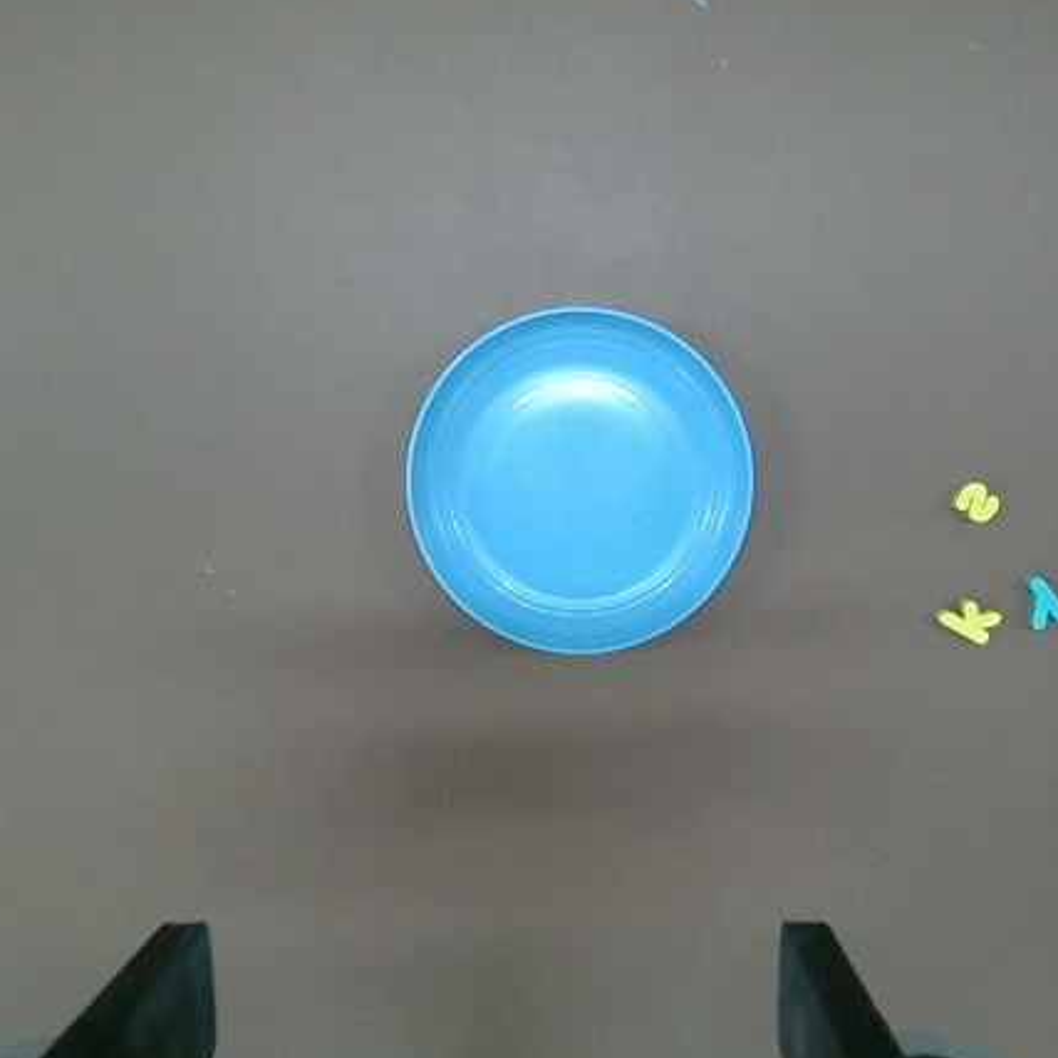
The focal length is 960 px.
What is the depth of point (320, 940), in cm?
62.5
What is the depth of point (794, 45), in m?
0.528
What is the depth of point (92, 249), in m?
0.546
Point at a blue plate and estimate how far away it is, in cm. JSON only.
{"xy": [578, 447], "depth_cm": 55.8}
